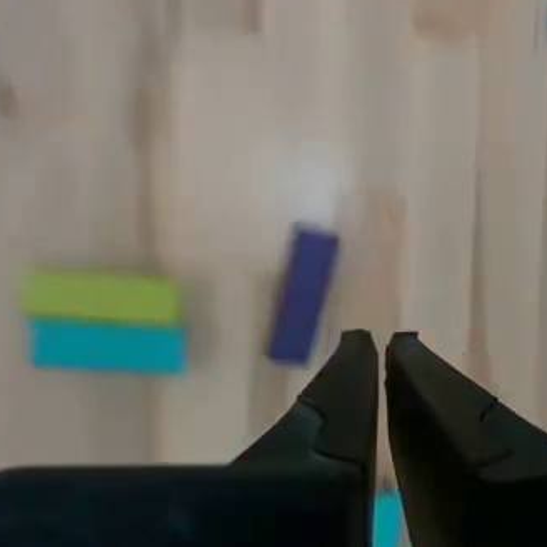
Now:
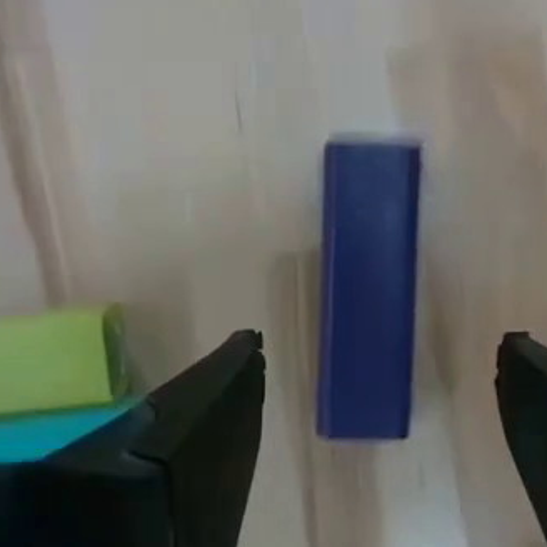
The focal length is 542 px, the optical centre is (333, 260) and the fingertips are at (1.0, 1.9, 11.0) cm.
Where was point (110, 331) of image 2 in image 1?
[179, 291]
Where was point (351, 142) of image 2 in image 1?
[307, 230]
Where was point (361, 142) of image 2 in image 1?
[311, 231]
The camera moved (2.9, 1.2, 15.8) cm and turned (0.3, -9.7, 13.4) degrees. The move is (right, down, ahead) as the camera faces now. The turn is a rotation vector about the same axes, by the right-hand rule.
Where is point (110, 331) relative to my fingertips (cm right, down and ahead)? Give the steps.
Same point in image 1: (179, 291)
Lens distortion: small
With the camera's turn undone = (179, 291) rotated by (-0.3, 9.7, -13.4) degrees = (285, 316)
Shift in x = 285 - 110 = 175 px
Pixels from centre = 285 - 333 = -48 px
Depth = (focal length * move right - pixels from centre * move ahead) / shift = (542 * 2.9 - (-48) * 15.8) / 175 = (1571.8 - (-758.4)) / 175 = 2330.2 / 175 = 13.3 cm
Right of the camera = (x - centre x) * depth / focal length = (110 - 333) * 13.3 / 542 = -5.5 cm
Down from the camera = (y - centre y) * depth / focal length = (331 - 260) * 13.3 / 542 = 1.7 cm
From the fingertips = (right, down, depth) - fingertips = (-5.5, 1.7, 13.3) - (1.0, 1.9, 11.0) = (-6.5, -0.2, 2.3) cm
If I closed now, would that point be between the fingertips? no
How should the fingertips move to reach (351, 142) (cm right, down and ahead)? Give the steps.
Same point in image 1: (307, 230)
Lens distortion: small
With the camera's turn undone = (307, 230) rotated by (-0.3, 9.7, -13.4) degrees = (392, 229)
Shift in y = 229 - 142 = 87 px
Pixels from centre = 229 - 260 = -31 px
Depth = (focal length * move down - pixels from centre * move ahead) / shift = (542 * 1.2 - (-31) * 15.8) / 87 = (650.4 - (-489.8)) / 87 = 1140.2 / 87 = 13.1 cm
Right of the camera = (x - centre x) * depth / focal length = (351 - 333) * 13.1 / 542 = 0.4 cm
Down from the camera = (y - centre y) * depth / focal length = (142 - 260) * 13.1 / 542 = -2.9 cm
From the fingertips = (right, down, depth) - fingertips = (0.4, -2.9, 13.1) - (1.0, 1.9, 11.0) = (-0.6, -4.8, 2.1) cm
If I closed now, would that point be between the fingertips? no
